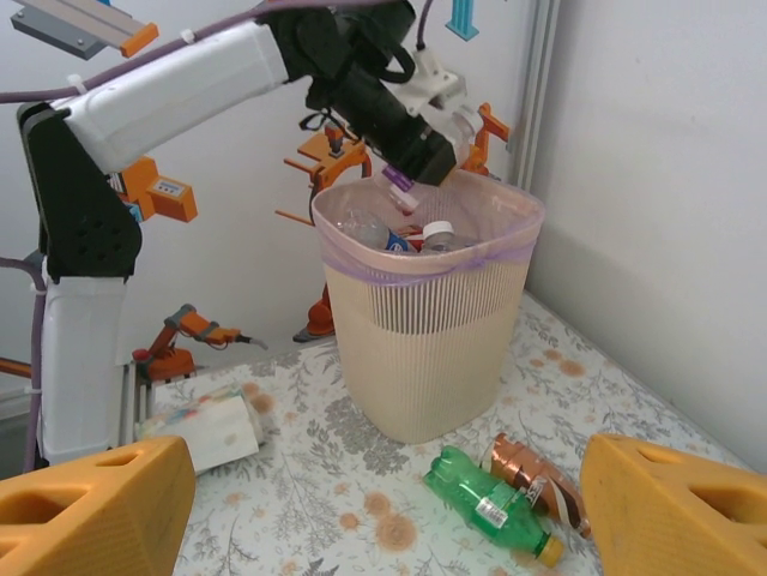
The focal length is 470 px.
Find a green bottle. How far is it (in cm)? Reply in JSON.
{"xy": [499, 510], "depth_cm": 49.9}
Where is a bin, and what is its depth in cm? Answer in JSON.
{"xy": [424, 323], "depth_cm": 52.4}
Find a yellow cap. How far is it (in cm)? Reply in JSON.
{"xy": [553, 551], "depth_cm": 48.8}
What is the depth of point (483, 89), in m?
0.80
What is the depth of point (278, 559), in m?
0.51
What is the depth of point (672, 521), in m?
0.07
